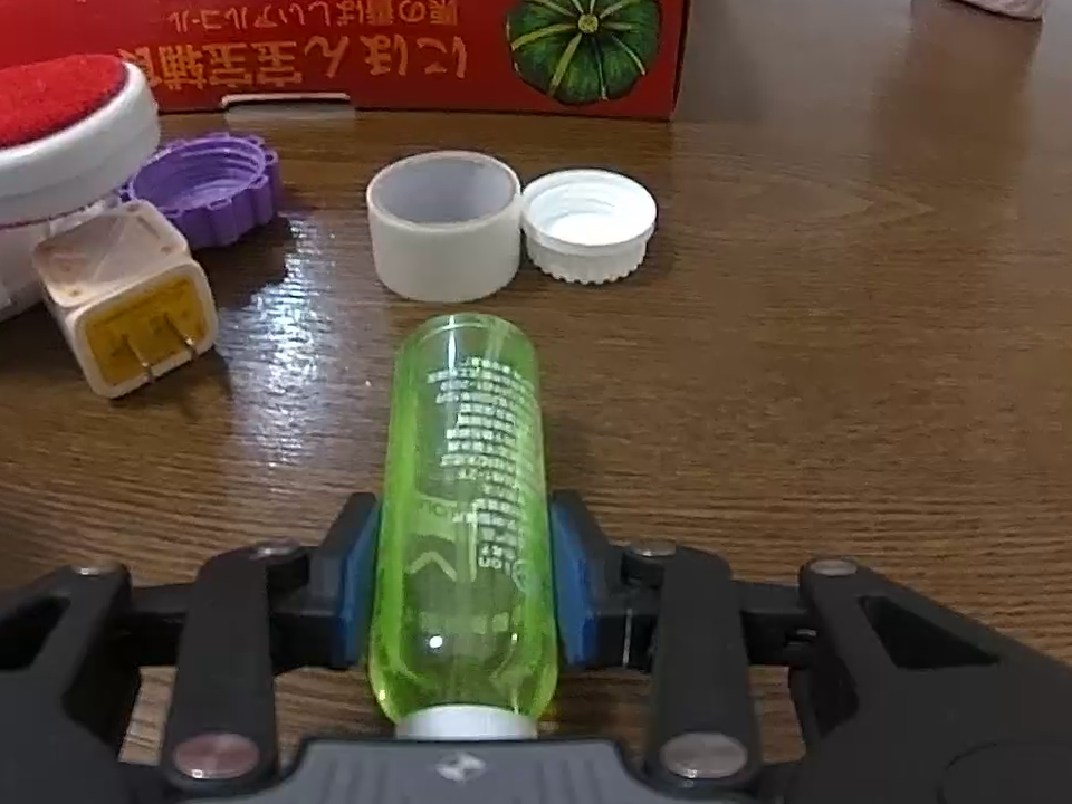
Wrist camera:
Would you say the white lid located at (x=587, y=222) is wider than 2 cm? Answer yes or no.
yes
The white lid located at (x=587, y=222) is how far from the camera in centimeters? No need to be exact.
about 24 cm
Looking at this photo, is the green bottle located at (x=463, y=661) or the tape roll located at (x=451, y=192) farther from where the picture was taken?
the tape roll
